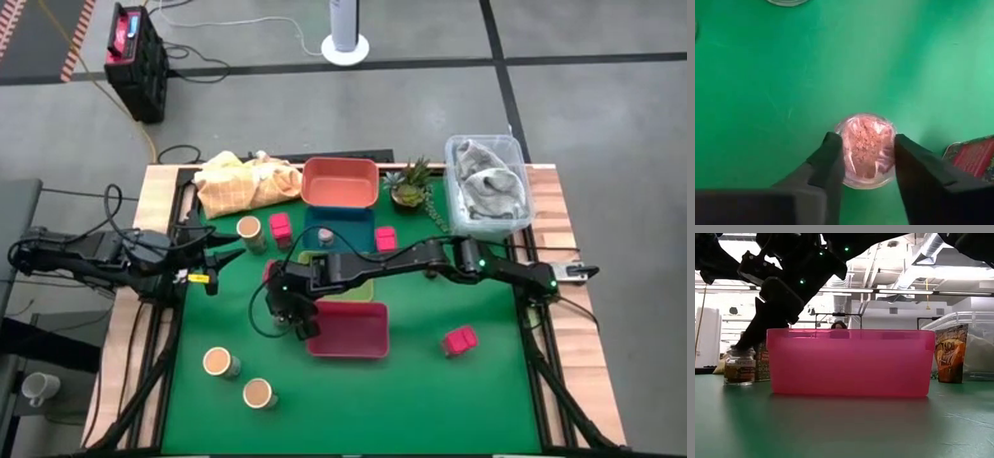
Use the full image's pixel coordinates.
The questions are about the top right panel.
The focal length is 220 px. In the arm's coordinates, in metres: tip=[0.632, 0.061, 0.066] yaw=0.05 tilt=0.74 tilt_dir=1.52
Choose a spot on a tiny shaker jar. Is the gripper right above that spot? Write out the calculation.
Tiny shaker jar: at (865, 150)
Where the gripper would land: (869, 142)
Error right in the image ≈ -0.003 m
Error up in the image ≈ -0.004 m
Image right, in the arm's axes = (cos(yaw), sin(yaw)) = (cos(0.05), sin(0.05)) = (0.999, 0.050)
Image up, in the arm's axes = (-sin(yaw), cos(yaw)) = (-0.050, 0.999)
Move = error right × image right + error up × image up = -0.003 × (0.999, 0.050) + (-0.004) × (-0.050, 0.999) = (-0.003, -0.004) m
Target = tip + move = (0.632, 0.061) + (-0.003, -0.004) = (0.629, 0.057) m
Distance to move = √((-0.003)² + (-0.004)²) = 0.005 m
Lined up (within 0.02 m)? 0.005 < 0.02, so yes
